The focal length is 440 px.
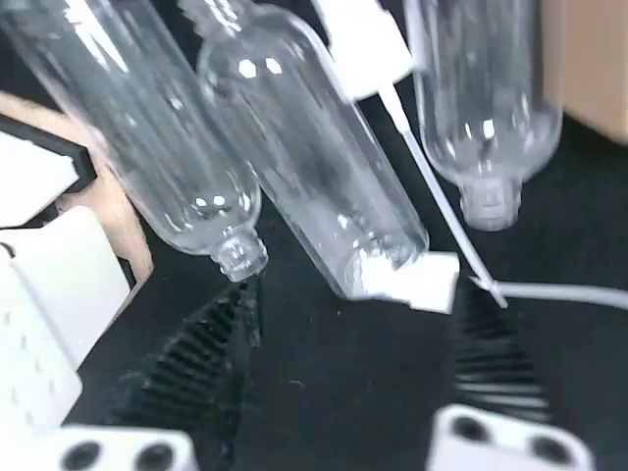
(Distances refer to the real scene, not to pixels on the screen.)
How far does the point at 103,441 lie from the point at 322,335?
14.9cm

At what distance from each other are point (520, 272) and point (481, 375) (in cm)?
12.0

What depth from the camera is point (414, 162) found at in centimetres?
17.5

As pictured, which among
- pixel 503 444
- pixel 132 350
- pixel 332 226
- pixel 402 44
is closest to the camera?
pixel 503 444

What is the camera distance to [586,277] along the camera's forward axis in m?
0.194

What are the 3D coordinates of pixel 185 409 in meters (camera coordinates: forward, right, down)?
(0.087, -0.024, 0.035)

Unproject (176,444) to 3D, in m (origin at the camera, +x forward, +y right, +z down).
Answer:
(0.075, -0.022, 0.036)

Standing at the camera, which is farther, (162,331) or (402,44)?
(162,331)

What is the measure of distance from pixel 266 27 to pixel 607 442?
27.0 cm

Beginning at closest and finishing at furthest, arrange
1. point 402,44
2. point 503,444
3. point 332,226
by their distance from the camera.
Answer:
1. point 503,444
2. point 402,44
3. point 332,226

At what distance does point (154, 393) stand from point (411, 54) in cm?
13.3

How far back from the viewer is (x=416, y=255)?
19.0 centimetres

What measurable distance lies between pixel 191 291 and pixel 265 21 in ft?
0.413

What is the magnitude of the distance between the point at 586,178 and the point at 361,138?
8.9 centimetres

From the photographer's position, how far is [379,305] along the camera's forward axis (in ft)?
0.682

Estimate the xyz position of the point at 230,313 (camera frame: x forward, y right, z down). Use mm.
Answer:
(113, -20, 21)

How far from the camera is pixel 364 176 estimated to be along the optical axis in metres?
0.175

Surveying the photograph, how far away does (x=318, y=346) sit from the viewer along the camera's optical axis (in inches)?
8.69

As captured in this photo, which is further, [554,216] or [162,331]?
[162,331]

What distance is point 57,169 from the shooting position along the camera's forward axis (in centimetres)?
18.0

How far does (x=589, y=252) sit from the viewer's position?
0.619 ft

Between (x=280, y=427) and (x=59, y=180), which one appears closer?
(x=59, y=180)

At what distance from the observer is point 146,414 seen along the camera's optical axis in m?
0.084
